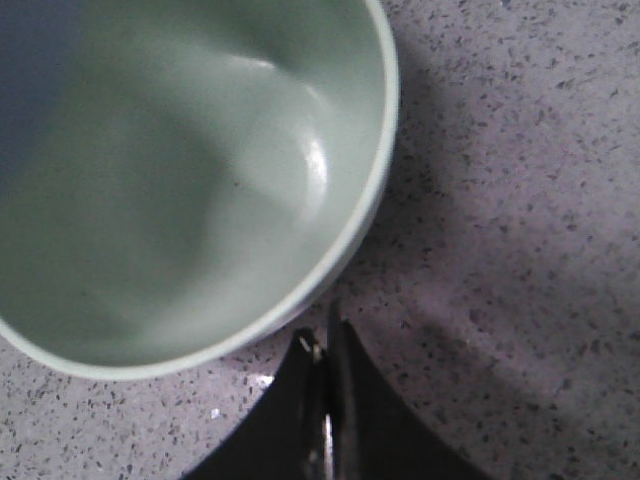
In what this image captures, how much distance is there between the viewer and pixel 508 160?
163 millimetres

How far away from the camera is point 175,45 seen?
0.183m

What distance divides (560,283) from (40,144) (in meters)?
0.172

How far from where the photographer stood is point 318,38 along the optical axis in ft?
0.521

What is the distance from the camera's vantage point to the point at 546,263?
15.2 cm

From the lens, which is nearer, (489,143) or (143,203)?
(489,143)

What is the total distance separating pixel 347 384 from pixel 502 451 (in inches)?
3.13

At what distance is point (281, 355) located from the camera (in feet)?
0.544

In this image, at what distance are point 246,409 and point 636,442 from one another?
0.366 feet

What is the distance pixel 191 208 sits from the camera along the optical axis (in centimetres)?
18.8

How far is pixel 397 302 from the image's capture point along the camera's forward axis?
16.0 cm

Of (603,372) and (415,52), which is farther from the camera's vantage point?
(415,52)

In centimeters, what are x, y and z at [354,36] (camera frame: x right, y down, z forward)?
(1.0, -5.7, 14.0)

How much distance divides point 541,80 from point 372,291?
0.090 meters

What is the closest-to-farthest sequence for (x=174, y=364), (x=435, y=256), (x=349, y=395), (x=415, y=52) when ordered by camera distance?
(x=349, y=395), (x=174, y=364), (x=435, y=256), (x=415, y=52)

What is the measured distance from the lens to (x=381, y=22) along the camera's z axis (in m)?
0.123

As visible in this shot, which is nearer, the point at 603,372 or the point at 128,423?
the point at 603,372

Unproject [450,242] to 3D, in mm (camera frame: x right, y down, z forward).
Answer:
(42, 1, 161)

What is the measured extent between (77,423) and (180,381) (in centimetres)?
4.2

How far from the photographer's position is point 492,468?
0.464 ft

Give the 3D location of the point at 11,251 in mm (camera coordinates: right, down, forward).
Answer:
(-90, 3, 146)

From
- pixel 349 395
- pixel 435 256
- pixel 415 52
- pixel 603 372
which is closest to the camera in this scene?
pixel 349 395

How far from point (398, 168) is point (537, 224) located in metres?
0.048
